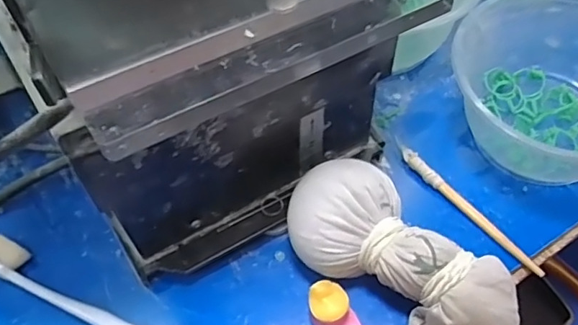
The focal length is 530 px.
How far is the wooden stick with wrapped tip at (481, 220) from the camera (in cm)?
32.2
